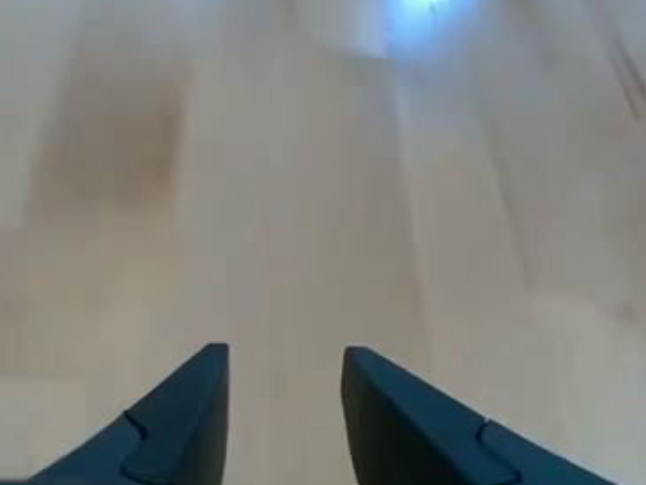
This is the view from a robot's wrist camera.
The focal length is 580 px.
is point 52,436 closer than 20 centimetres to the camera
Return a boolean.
True
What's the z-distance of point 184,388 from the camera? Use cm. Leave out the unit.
8.1
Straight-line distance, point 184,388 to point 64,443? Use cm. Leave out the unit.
8.1
